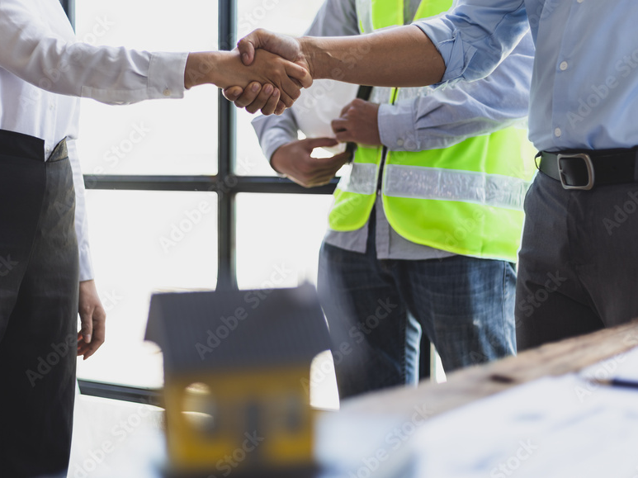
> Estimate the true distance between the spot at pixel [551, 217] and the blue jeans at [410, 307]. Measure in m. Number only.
0.55
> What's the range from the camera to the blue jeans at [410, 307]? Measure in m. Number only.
2.45
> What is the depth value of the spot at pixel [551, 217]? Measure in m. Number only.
1.98
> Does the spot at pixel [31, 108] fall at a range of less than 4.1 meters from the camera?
yes
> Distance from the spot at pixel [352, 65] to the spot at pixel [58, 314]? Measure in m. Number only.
0.79
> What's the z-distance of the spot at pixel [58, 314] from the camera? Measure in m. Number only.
2.26
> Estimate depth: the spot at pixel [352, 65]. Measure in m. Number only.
2.30
